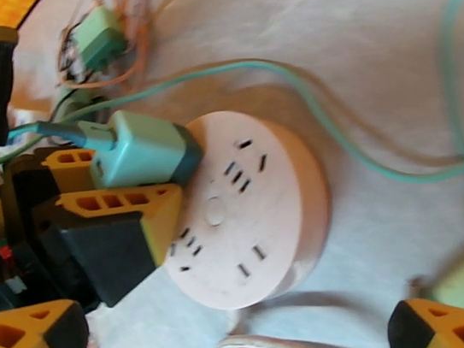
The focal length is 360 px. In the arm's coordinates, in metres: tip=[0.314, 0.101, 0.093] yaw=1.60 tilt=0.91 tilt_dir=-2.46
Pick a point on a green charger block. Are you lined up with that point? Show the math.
Green charger block: at (101, 42)
Spot straight below the gripper: (352, 268)
Error right in the image: about -0.190 m
Error up in the image: about 0.165 m
Image right, in the arm's axes = (cos(yaw), sin(yaw)) = (cos(1.60), sin(1.60)) = (-0.029, 1.000)
Image up, in the arm's axes = (-sin(yaw), cos(yaw)) = (-1.000, -0.029)
Move = error right * image right + error up * image up = -0.190 * (-0.029, 1.000) + 0.165 * (-1.000, -0.029) = (-0.159, -0.195) m
Goal = tip + move = (0.314, 0.101) + (-0.159, -0.195) = (0.155, -0.094) m
Distance to move = sqrt((-0.159)^2 + (-0.195)^2) = 0.252 m
Lined up (within 0.02 m)? 0.252 >= 0.02, so no
